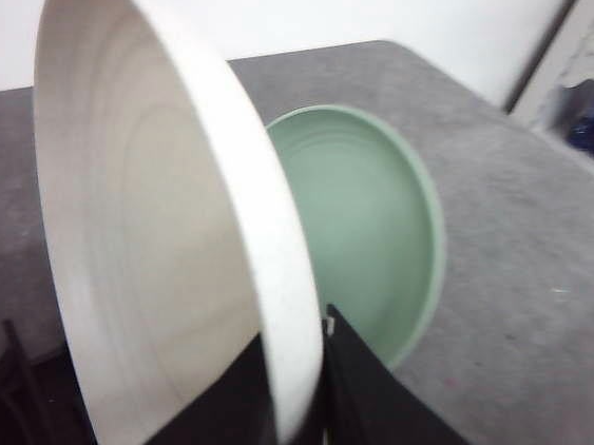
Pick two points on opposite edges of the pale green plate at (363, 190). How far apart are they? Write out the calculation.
Actual size ≈ 17.4 cm
Edges: (335, 106), (408, 351)
Size in pixels = √((408 - 335)² + (351 - 106)²) = 256 px
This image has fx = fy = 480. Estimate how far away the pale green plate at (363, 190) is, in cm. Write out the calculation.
Distance from the camera = focal length · actual size / size in pixels = 480 · 17.4 / 256 = 32.6 cm
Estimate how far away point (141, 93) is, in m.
0.156
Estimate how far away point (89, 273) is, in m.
0.237
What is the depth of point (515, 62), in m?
1.244
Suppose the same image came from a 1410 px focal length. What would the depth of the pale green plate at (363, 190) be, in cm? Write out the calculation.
Distance from the camera = focal length · actual size / size in pixels = 1410 · 17.4 / 256 = 95.8 cm
